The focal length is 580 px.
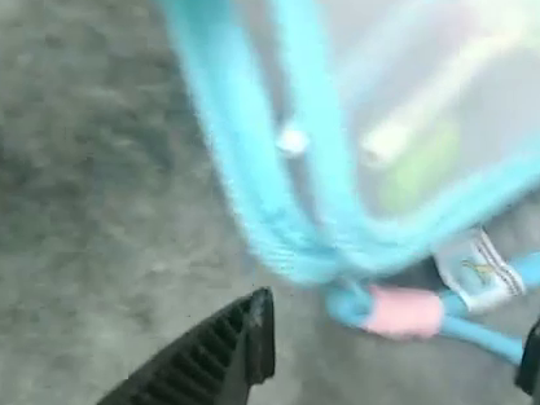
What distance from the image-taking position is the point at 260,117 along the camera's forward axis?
5.24 inches

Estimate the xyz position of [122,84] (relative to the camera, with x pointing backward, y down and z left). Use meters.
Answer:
(-0.201, -0.039, 0.049)

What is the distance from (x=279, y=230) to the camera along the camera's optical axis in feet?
0.454

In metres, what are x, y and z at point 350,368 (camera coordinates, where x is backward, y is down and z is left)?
(-0.194, 0.056, -0.027)

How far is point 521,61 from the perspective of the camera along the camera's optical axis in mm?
234

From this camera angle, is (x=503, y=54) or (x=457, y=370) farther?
(x=503, y=54)

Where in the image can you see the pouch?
(470, 97)

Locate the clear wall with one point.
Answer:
[470, 20]

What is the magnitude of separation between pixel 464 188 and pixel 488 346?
2.64 inches

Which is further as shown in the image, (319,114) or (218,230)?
(218,230)

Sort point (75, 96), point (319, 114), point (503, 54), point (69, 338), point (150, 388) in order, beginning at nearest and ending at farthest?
point (150, 388) → point (319, 114) → point (69, 338) → point (75, 96) → point (503, 54)

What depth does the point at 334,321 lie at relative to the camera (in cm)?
19.7

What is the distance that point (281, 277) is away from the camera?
0.197m

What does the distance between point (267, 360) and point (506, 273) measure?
0.430 ft

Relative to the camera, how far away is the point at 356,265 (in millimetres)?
144

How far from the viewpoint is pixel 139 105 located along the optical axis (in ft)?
0.658

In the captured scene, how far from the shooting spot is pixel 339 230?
136 millimetres

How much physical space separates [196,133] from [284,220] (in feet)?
0.252

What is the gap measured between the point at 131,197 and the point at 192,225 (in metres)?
0.021
